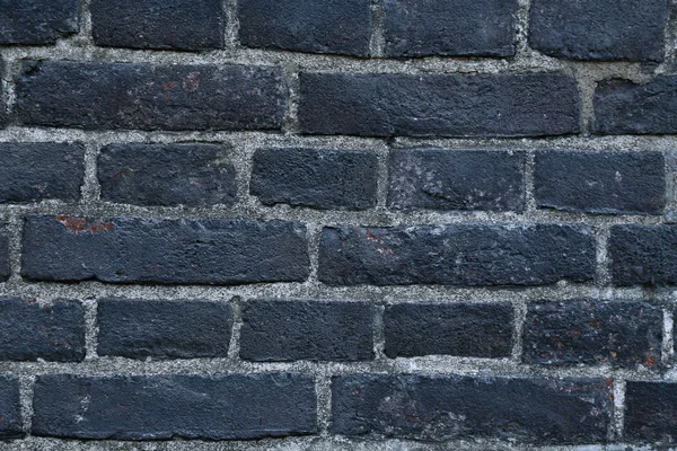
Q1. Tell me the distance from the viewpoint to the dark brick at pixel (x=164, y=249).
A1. about 85.1 cm

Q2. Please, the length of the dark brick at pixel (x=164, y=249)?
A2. about 21.3 cm

